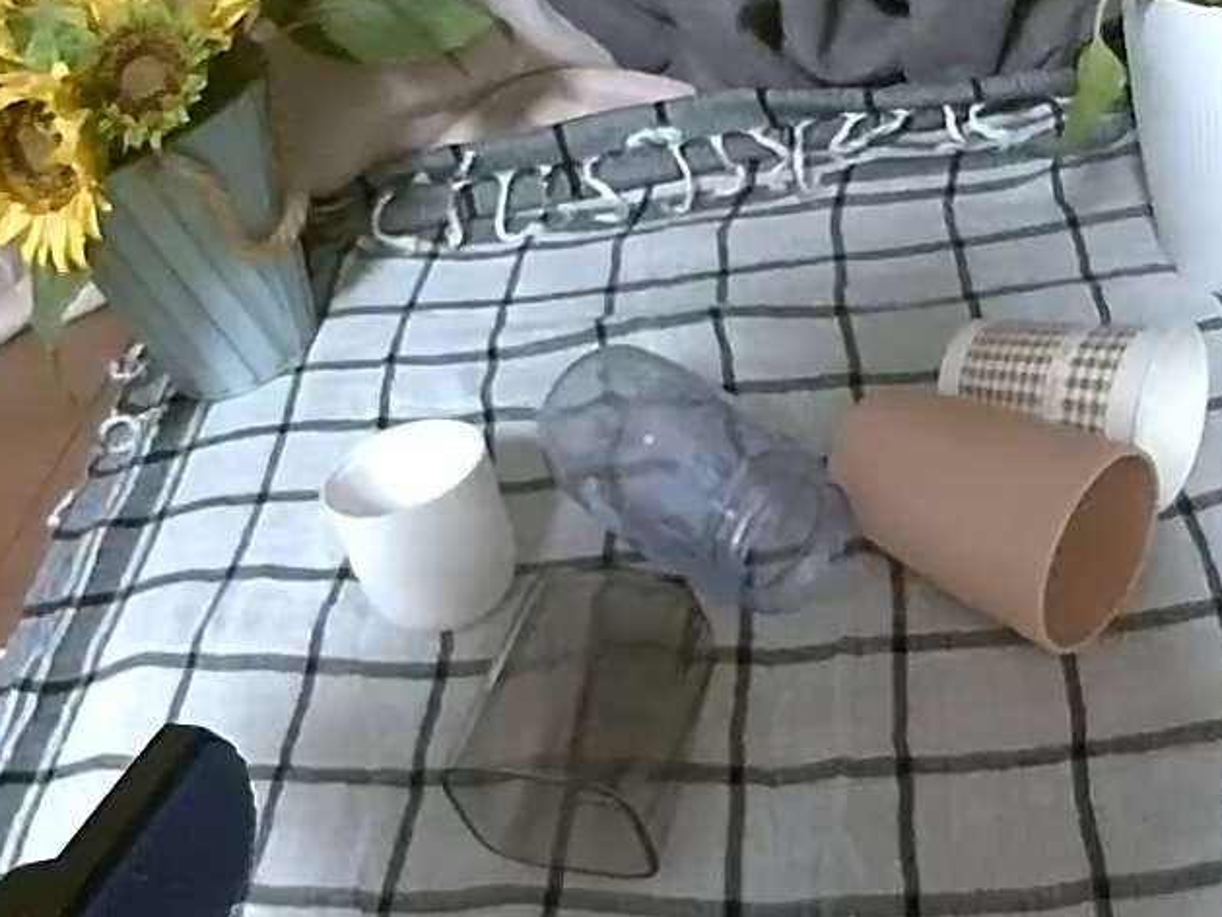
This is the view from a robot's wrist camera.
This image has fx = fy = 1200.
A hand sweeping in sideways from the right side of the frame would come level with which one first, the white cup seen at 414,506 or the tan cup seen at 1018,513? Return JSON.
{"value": "the tan cup"}
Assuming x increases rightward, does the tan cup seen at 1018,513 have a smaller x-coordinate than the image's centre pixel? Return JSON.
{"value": "no"}
